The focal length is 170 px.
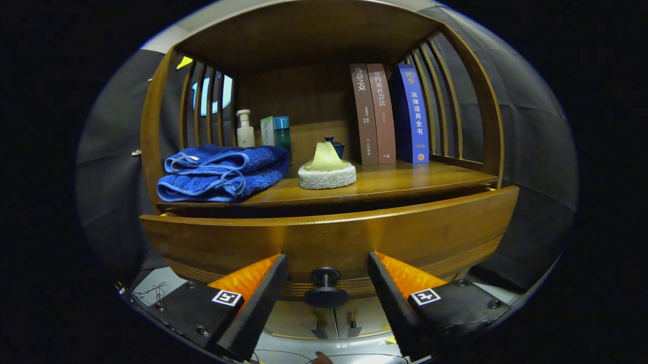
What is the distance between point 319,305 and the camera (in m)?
0.098

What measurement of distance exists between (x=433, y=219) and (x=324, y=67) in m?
0.553

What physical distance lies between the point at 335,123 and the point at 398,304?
495 millimetres

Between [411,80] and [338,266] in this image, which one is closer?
[338,266]

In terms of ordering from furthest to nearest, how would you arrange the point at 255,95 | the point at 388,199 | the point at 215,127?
the point at 255,95, the point at 215,127, the point at 388,199

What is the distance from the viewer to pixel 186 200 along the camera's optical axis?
0.567 ft

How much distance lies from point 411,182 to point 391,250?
101 mm

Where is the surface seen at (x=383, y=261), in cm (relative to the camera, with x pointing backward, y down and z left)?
(-11.3, 6.8, -4.4)

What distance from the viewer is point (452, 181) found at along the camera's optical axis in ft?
0.568

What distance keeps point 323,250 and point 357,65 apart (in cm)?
38.9

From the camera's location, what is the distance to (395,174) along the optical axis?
24.0 cm

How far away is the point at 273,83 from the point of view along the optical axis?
1.464ft

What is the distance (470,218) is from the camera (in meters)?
0.121

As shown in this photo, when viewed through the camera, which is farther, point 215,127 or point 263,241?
point 215,127

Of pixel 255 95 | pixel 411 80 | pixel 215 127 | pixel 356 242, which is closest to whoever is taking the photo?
pixel 356 242

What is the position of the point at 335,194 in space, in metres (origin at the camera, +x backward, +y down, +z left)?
(-0.174, 0.014, -0.012)

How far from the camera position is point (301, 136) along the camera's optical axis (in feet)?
1.611

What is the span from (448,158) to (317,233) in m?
0.320

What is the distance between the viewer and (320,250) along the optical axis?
0.127 m

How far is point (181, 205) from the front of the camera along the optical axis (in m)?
0.168

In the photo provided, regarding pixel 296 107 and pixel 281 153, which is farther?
pixel 296 107

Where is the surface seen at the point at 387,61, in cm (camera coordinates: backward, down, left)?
(-39.5, -44.5, -19.7)

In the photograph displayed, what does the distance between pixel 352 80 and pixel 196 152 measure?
1.092 ft
